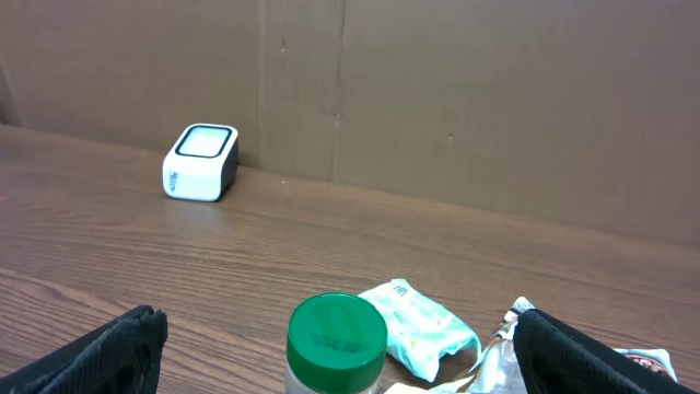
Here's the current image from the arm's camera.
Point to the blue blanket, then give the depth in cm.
I can't find the blue blanket in this picture.
